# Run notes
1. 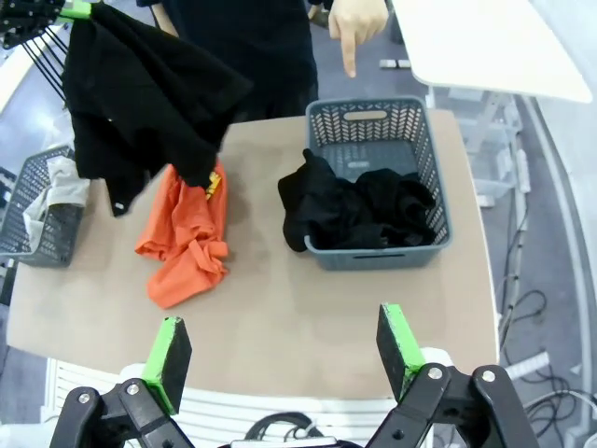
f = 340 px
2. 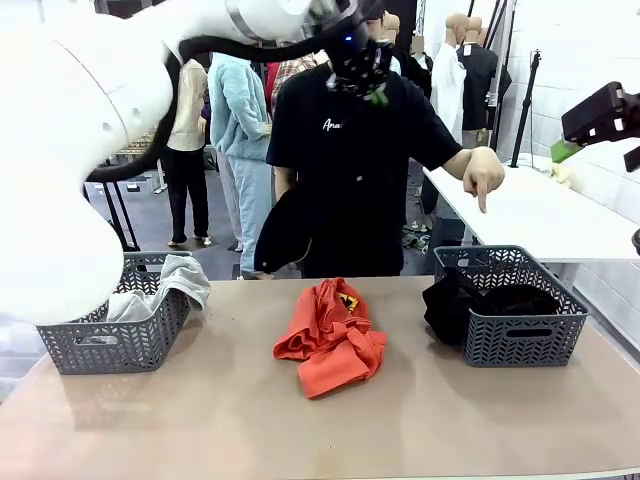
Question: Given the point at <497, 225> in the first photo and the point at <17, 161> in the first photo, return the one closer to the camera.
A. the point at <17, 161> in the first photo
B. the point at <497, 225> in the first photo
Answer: B.

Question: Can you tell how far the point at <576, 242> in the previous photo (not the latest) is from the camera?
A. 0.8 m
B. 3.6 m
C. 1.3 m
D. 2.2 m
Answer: C.

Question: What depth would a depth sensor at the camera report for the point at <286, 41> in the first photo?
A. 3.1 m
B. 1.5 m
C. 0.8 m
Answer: C.

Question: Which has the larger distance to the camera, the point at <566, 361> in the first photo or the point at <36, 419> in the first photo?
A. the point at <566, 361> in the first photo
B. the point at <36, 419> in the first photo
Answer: B.

